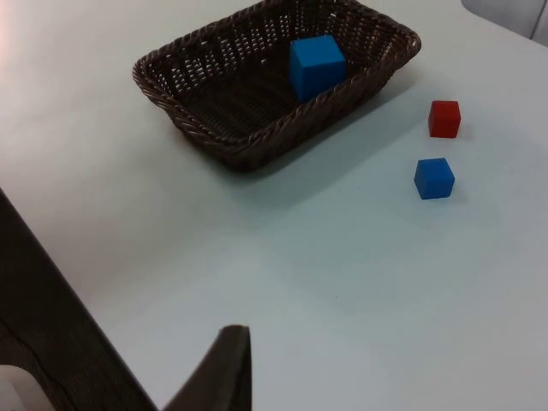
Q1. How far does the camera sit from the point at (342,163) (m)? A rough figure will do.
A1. roughly 0.57 m

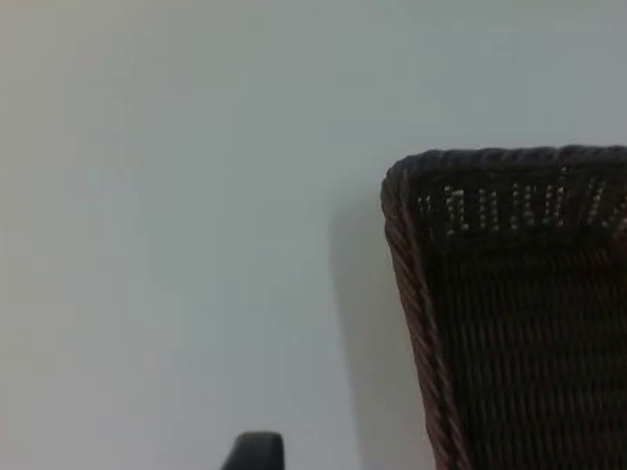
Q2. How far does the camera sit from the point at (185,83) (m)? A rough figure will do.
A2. roughly 0.64 m

